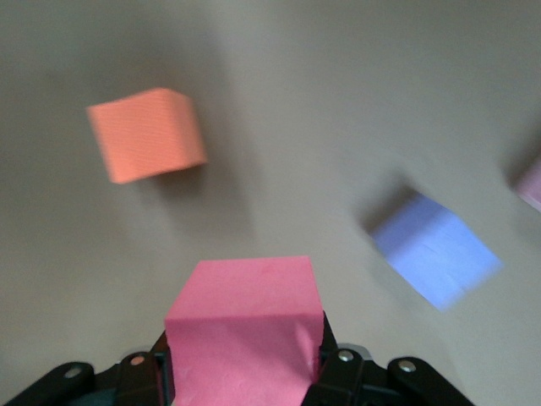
From the lens, pixel (42, 240) is about 33.3 centimeters away.
From the lens, pixel (177, 219) is about 31.9 centimeters away.
From the lens, pixel (413, 15) is about 26.8 centimeters away.
From the lens, pixel (17, 236) is about 33.4 centimeters away.
From the lens, pixel (231, 380) is about 12.7 centimeters away.
